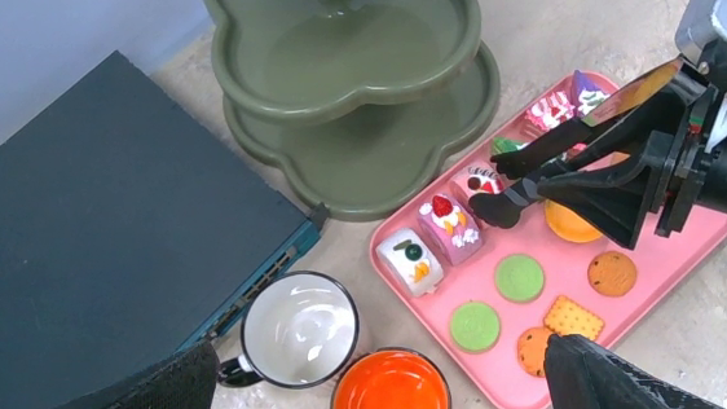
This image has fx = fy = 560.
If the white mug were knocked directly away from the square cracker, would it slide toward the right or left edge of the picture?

Left.

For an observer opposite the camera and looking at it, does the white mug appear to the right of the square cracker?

Yes.

